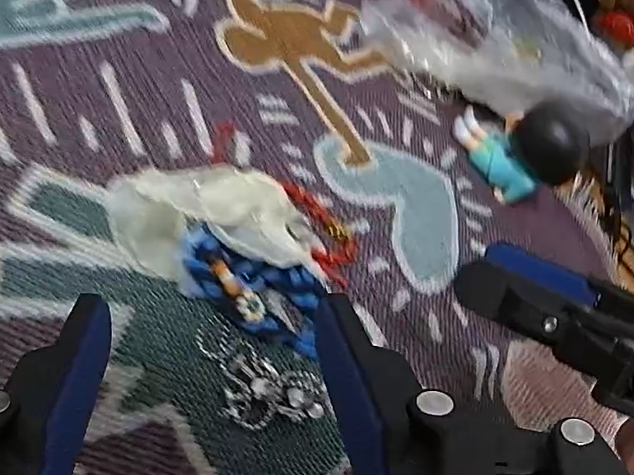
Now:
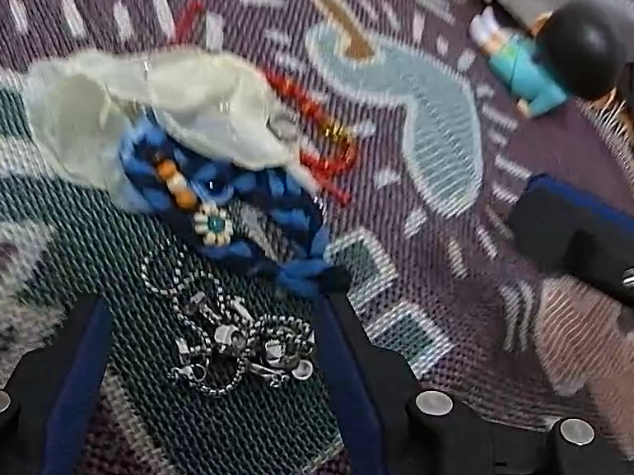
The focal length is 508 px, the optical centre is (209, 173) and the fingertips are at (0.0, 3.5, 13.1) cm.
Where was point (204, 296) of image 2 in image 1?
[243, 358]
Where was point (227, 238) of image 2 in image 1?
[261, 316]
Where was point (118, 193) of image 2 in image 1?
[183, 284]
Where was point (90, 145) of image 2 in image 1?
[161, 248]
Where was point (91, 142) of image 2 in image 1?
[162, 246]
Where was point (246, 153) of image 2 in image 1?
[274, 254]
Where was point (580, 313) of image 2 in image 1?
[543, 369]
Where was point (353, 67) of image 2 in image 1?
[353, 174]
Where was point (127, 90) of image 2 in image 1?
[188, 207]
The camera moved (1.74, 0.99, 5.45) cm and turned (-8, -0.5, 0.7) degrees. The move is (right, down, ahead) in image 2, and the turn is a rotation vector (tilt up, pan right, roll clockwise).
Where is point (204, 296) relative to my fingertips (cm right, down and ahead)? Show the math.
In image 1: (243, 358)
Lens distortion: small
Corrected for the turn = (243, 358) rotated by (8, 0.5, -0.7) degrees = (248, 281)
Parallax in x = 248 - 204 = 44 px
Pixels from centre = 248 - 209 = 39 px
Depth = (focal length * move right - pixels from centre * move ahead) / parallax = (508 * 1.74 - 39 * 5.45) / 44 = (883.92 - 212.55) / 44 = 671.37 / 44 = 15.3 cm
Right of the camera = (x - centre x) * depth / focal length = (204 - 209) * 15.3 / 508 = -0.2 cm
Down from the camera = (y - centre y) * depth / focal length = (296 - 173) * 15.3 / 508 = 3.7 cm
From the fingertips = (right, down, depth) - fingertips = (-0.2, 3.7, 15.3) - (0.0, 3.5, 13.1) = (-0.2, 0.2, 2.2) cm
Would the fingertips close on that exact spot? no
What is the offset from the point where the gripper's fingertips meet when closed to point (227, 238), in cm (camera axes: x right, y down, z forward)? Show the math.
In image 1: (261, 316)
Lens distortion: small
Corrected for the turn = (261, 316) rotated by (8, 0.5, -0.7) degrees = (265, 241)
Parallax in x = 265 - 227 = 38 px
Pixels from centre = 265 - 209 = 56 px
Depth = (focal length * move right - pixels from centre * move ahead) / parallax = (508 * 1.74 - 56 * 5.45) / 38 = (883.92 - 305.2) / 38 = 578.72 / 38 = 15.2 cm
Right of the camera = (x - centre x) * depth / focal length = (227 - 209) * 15.2 / 508 = 0.5 cm
Down from the camera = (y - centre y) * depth / focal length = (238 - 173) * 15.2 / 508 = 1.9 cm
From the fingertips = (right, down, depth) - fingertips = (0.5, 1.9, 15.2) - (0.0, 3.5, 13.1) = (0.5, -1.6, 2.1) cm
Would the fingertips close on that exact spot? no
